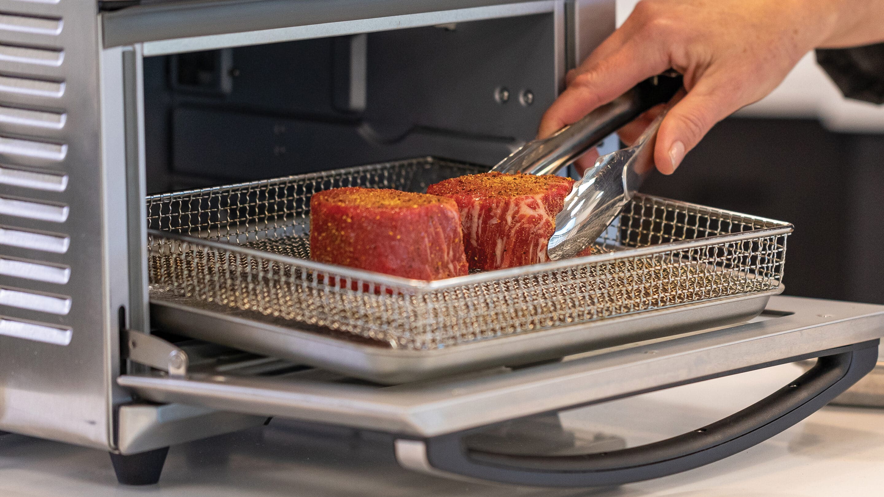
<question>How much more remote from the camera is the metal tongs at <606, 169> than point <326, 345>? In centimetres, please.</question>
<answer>Depth difference is 15.6 cm.</answer>
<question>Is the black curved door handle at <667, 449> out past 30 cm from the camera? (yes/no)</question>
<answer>Yes.</answer>
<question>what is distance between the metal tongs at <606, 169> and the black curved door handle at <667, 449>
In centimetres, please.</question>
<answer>About 16.0 cm, straight-line.</answer>
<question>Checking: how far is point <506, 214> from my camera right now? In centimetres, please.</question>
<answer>Estimated at 78.0 cm.</answer>
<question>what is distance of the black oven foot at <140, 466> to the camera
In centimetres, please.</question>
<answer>I'd estimate 74.6 cm.</answer>
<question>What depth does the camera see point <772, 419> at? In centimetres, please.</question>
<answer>About 79.0 cm.</answer>
